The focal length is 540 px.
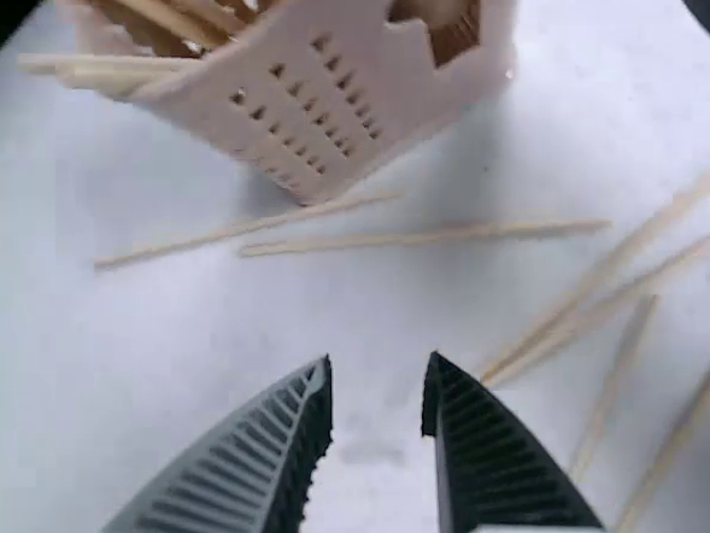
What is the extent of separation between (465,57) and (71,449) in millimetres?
314

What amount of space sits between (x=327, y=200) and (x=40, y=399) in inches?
8.72

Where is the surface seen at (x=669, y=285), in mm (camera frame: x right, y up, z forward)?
(150, -9, 258)

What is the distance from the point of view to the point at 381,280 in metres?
0.293

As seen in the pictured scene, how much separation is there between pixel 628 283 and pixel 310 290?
0.534 ft

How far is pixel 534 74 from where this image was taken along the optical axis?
0.285m

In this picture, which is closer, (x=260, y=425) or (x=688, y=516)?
(x=260, y=425)

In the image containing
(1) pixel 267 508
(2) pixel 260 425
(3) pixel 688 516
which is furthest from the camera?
(3) pixel 688 516

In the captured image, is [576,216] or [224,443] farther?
[576,216]

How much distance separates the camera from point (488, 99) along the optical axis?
0.946 ft

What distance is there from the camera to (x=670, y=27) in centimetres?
27.1

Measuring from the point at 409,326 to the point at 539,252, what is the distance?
7.6 cm

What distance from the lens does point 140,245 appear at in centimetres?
33.7

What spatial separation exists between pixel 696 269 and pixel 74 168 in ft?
1.194

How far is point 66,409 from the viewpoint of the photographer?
338 mm

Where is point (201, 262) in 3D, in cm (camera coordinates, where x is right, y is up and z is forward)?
(-9.0, 0.2, 32.4)

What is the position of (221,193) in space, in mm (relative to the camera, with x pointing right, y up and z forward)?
(-79, 43, 326)

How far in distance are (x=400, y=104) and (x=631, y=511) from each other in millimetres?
218

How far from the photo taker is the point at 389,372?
0.287 m

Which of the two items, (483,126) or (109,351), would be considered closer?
(483,126)

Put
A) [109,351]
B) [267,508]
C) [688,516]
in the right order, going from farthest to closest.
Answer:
[109,351] > [688,516] > [267,508]

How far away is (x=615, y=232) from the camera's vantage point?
0.874 feet

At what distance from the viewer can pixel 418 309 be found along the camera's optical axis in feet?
0.939
